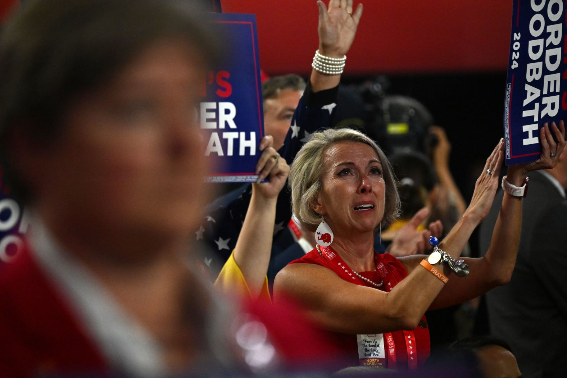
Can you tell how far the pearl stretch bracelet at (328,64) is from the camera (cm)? 224.4 cm
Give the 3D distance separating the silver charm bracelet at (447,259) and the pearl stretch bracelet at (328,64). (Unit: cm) 51.7 cm
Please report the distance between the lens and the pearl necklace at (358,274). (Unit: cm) 223.1 cm
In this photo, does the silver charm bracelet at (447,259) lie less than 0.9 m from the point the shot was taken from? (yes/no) no
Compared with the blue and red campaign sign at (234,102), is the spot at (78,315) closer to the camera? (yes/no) yes
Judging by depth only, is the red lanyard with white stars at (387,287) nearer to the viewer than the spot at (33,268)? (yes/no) no
